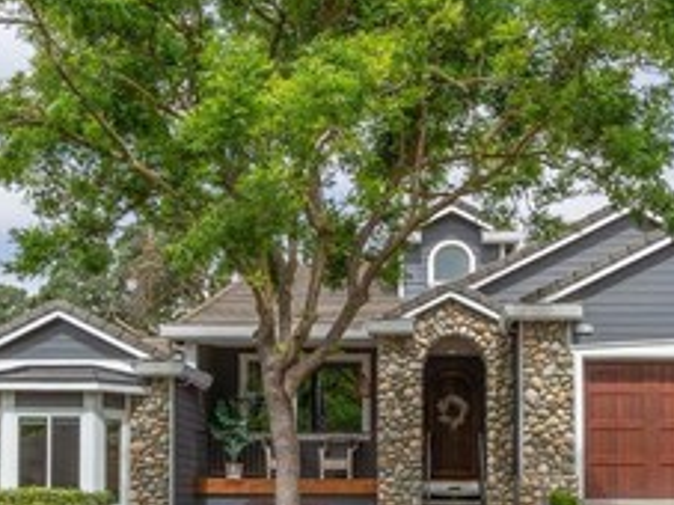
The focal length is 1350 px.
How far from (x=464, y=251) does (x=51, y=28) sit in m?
14.3

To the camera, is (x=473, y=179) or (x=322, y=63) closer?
(x=322, y=63)

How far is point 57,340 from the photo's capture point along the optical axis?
21.0 m

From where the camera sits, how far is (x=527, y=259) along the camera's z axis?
23.6 m

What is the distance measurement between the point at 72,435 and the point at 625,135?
1097 centimetres

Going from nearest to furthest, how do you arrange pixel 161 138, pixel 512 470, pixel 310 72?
pixel 310 72 < pixel 161 138 < pixel 512 470

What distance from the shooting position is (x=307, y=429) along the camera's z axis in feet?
81.2

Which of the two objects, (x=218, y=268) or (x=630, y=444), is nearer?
(x=218, y=268)

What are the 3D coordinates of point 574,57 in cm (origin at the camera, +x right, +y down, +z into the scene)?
(234, -192, 1313)

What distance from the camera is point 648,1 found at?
41.5ft

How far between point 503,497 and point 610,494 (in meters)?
1.67

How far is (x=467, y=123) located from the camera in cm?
1455

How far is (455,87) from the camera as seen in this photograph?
13525mm

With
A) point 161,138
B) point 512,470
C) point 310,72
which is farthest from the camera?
point 512,470

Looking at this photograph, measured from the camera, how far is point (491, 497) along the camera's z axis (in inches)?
815

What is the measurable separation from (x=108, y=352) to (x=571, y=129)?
32.8 ft

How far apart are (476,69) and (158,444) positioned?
9961 millimetres

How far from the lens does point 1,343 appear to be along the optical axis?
67.9 feet

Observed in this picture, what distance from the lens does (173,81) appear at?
44.3 feet

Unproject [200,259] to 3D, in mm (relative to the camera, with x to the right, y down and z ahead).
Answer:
(-1263, 66, 12724)

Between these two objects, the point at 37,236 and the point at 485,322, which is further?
the point at 485,322

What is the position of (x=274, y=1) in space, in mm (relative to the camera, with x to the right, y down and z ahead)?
(-644, -2624, 14140)

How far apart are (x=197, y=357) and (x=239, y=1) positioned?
10.7m
